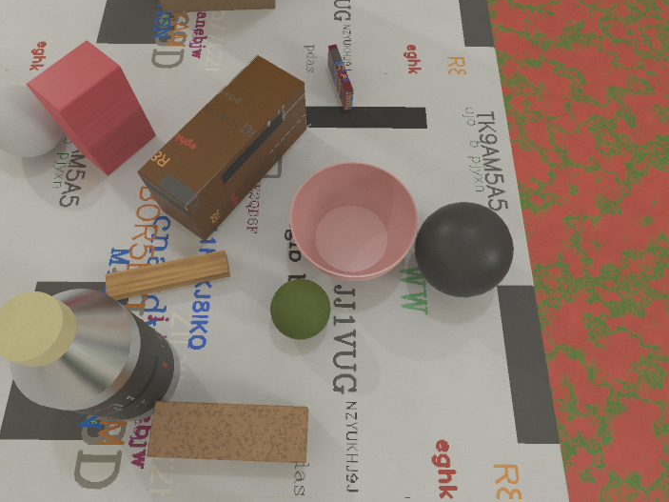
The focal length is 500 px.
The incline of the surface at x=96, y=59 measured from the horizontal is 0°.
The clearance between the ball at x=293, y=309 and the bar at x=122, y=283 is 4 centimeters.
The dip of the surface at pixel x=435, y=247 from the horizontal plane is 50°.
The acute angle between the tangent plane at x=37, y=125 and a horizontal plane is 63°.
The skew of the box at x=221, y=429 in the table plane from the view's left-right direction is 2°.
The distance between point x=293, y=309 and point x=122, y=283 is 13 centimeters.
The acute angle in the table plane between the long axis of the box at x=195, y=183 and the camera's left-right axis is 54°.
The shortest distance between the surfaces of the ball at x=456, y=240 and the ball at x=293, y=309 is 6 centimeters.
